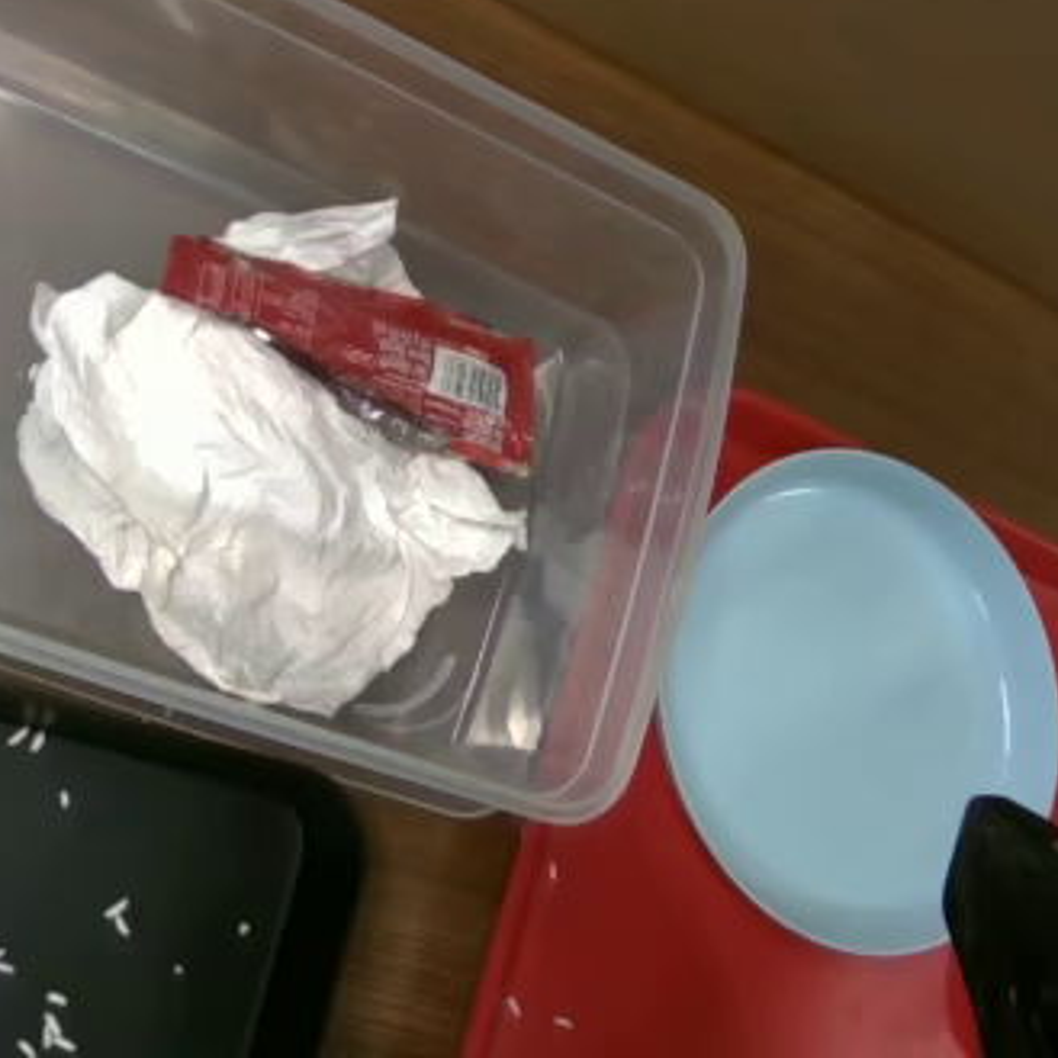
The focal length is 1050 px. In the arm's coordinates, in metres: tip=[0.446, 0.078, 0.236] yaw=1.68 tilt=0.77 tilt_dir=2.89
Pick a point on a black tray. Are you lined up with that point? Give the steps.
Black tray: pixel (204, 831)
Going straight down, the gripper lands at: (189, 783)
Offset right in the picture ~ 0.006 m
Offset up in the picture ~ -0.014 m
Picture right, in the arm's axes = (cos(yaw), sin(yaw)) = (cos(1.68), sin(1.68)) = (-0.109, 0.994)
Picture up, in the arm's axes = (-sin(yaw), cos(yaw)) = (-0.994, -0.109)
Move = offset right * picture right + offset up * picture up = 0.006 * (-0.109, 0.994) + (-0.014) * (-0.994, -0.109) = (0.013, 0.007) m
Target = tip + move = (0.446, 0.078) + (0.013, 0.007) = (0.459, 0.085) m
Distance to move = sqrt(0.013**2 + 0.007**2) = 0.015 m
Lined up (within 0.02 m)? 0.015 < 0.02, so yes
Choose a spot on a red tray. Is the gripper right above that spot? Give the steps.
Red tray: pixel (647, 966)
Going straight down, the gripper lands at: (189, 783)
Offset right in the picture ~ 0.157 m
Offset up in the picture ~ -0.061 m
Picture right, in the arm's axes = (cos(yaw), sin(yaw)) = (cos(1.68), sin(1.68)) = (-0.109, 0.994)
Picture up, in the arm's axes = (-sin(yaw), cos(yaw)) = (-0.994, -0.109)
Move = offset right * picture right + offset up * picture up = 0.157 * (-0.109, 0.994) + (-0.061) * (-0.994, -0.109) = (0.044, 0.163) m
Target = tip + move = (0.446, 0.078) + (0.044, 0.163) = (0.490, 0.241) m
Distance to move = sqrt(0.044**2 + 0.163**2) = 0.169 m
Lined up (within 0.02 m)? 0.169 >= 0.02, so no
